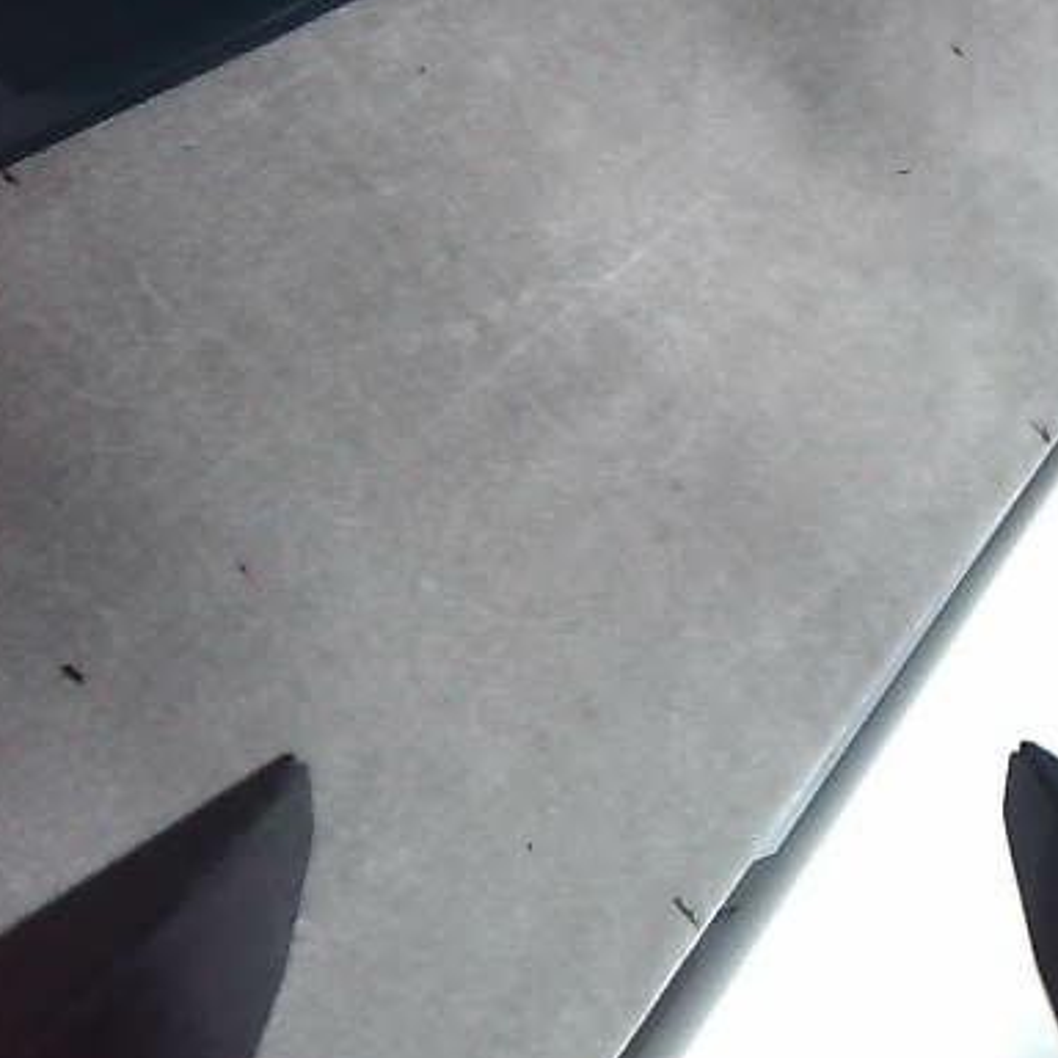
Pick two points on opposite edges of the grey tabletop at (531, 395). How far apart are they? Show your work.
True size: about 26.1 cm
Endpoints: (132, 110), (897, 656)
Apparent size = sqrt((897 - 132)^2 + (656 - 110)^2) = 940 px
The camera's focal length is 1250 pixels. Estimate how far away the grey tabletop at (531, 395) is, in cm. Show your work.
Distance = focal length * true size / apparent size = 1250 * 26.1 / 940 = 34.7 cm
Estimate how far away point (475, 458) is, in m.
0.336
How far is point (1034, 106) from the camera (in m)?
0.503
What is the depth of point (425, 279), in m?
0.347
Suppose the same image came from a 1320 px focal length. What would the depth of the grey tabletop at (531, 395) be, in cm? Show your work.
Distance = focal length * true size / apparent size = 1320 * 26.1 / 940 = 36.7 cm
